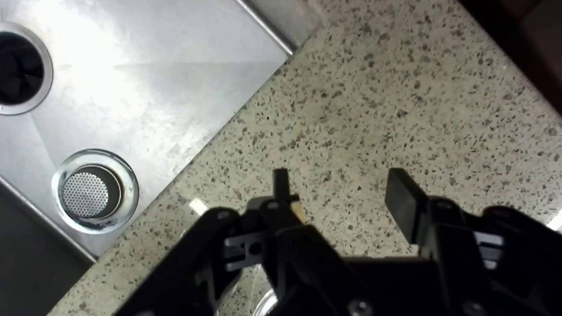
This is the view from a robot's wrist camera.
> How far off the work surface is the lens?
0.267 m
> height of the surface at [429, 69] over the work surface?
0.000 m
